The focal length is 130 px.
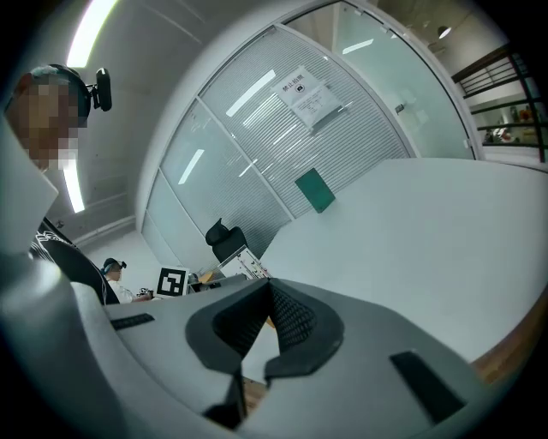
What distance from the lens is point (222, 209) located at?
53.29 inches

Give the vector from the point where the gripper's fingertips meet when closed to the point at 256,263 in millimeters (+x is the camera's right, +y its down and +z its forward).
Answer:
(-33, 72, 219)

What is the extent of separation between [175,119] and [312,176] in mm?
1802

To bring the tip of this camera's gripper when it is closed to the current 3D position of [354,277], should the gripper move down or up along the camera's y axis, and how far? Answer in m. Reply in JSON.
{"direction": "down", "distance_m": 0.092}

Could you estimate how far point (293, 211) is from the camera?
1098 mm

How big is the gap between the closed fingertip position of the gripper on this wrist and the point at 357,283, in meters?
0.26

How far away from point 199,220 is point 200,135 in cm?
101.3

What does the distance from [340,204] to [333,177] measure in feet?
1.07

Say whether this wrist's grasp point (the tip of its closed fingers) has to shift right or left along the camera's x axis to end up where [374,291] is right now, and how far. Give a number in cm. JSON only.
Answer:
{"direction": "right", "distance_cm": 20.8}

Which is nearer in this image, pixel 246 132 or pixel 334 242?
pixel 334 242

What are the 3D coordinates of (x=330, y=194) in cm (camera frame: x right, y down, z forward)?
(39.4, -14.6, 80.6)

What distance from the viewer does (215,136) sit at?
3.608 ft

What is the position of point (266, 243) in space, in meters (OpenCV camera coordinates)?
(-0.051, 0.278, 1.311)

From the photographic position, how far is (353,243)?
361 millimetres

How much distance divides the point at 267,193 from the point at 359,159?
79.0cm

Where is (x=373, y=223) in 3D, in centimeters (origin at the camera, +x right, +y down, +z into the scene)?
(33.3, 2.4, 35.7)

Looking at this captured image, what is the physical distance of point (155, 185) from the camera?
164.9 centimetres

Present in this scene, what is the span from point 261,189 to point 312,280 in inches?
36.16

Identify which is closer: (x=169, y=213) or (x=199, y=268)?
(x=169, y=213)

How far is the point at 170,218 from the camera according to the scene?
1.73m

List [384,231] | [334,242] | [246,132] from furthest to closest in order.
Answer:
[246,132]
[334,242]
[384,231]

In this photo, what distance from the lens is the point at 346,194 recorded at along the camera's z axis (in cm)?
74.9

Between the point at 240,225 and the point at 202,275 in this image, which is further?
the point at 202,275

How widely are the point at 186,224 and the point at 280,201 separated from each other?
1418 mm

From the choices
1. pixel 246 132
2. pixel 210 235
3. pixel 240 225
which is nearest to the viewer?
pixel 246 132

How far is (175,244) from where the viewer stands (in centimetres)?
193.3

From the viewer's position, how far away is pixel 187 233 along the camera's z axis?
5.540 ft
